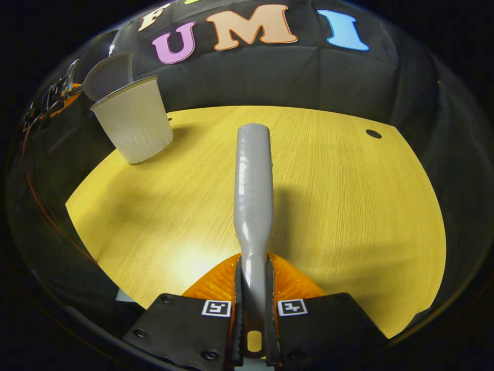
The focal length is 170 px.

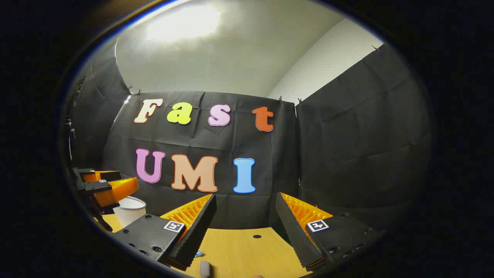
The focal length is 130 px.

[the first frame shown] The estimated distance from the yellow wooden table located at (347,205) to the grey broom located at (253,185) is 13.8 cm.
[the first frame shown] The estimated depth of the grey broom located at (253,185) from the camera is 12.3 cm.
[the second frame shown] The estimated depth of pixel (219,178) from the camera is 78.7 cm.
